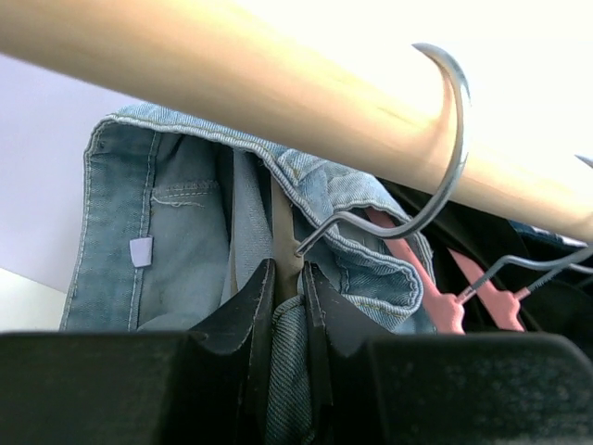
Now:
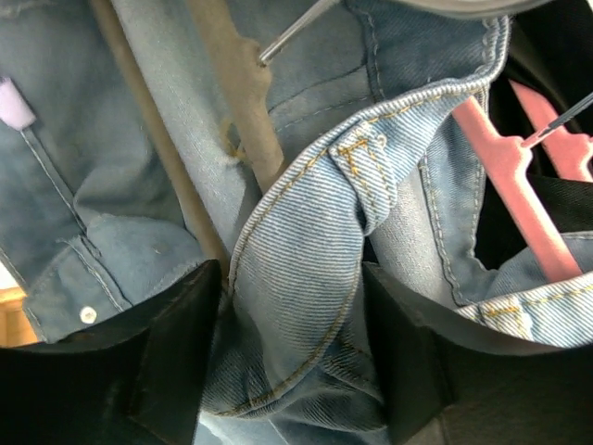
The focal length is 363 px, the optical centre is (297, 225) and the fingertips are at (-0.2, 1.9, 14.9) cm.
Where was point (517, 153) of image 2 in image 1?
[452, 307]
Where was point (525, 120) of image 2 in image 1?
[463, 278]
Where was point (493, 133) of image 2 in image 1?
[435, 291]
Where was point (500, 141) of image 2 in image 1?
[440, 297]
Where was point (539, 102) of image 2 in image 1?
[471, 265]
